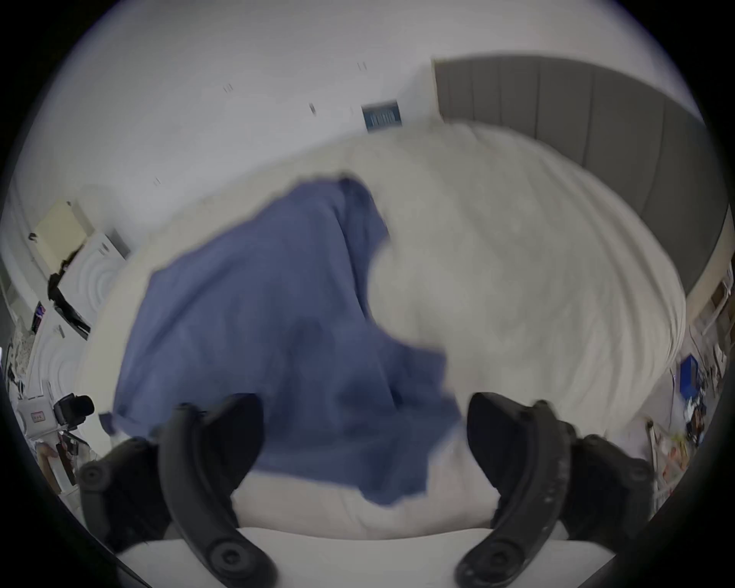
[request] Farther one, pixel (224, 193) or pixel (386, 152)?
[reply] Pixel (224, 193)
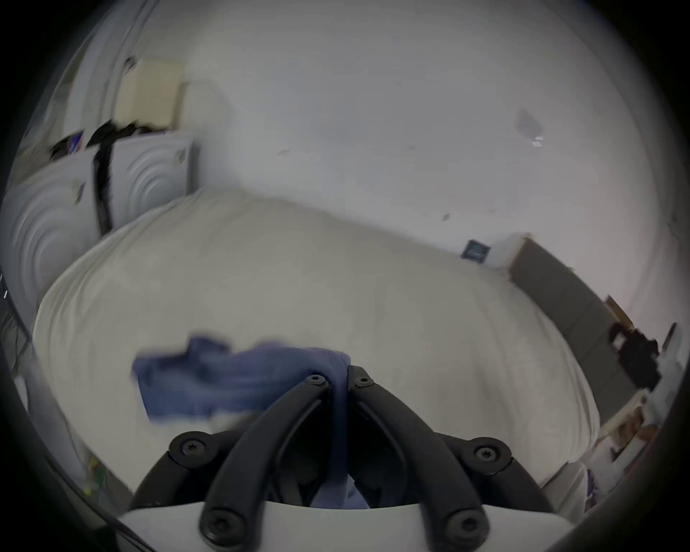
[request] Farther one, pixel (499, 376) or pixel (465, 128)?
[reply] Pixel (465, 128)
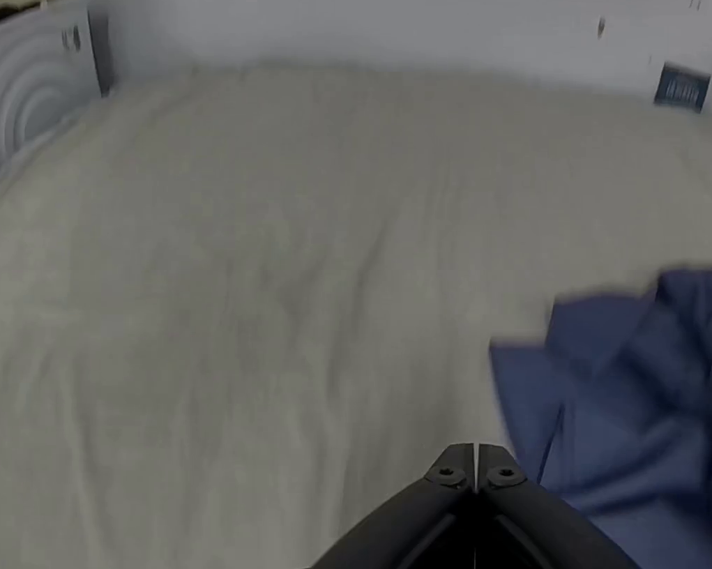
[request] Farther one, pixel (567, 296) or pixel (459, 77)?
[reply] Pixel (459, 77)
